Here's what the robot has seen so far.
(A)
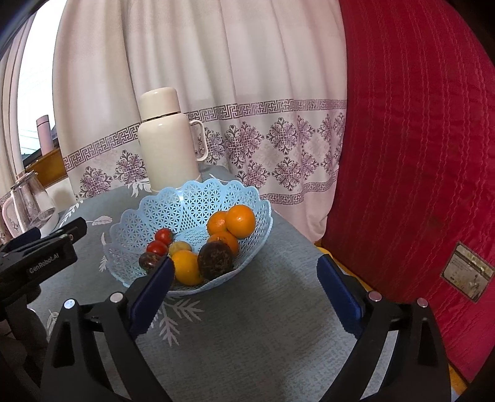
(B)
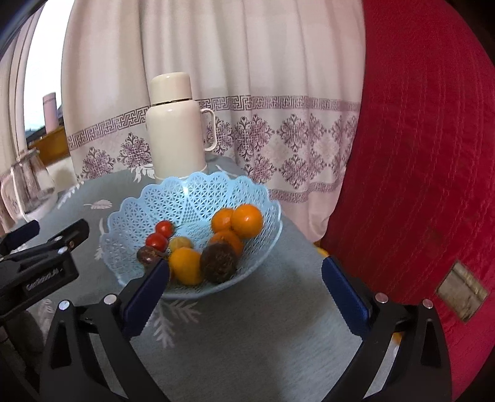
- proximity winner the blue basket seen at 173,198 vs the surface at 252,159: the blue basket seen at 173,198
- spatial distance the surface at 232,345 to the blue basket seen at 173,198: 229 mm
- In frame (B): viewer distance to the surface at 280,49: 512 mm
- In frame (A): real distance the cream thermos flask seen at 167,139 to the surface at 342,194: 929 mm
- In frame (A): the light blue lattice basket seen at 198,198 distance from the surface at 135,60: 541 mm
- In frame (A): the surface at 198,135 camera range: 600 mm
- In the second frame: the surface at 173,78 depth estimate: 288 mm
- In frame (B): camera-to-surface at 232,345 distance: 126 mm
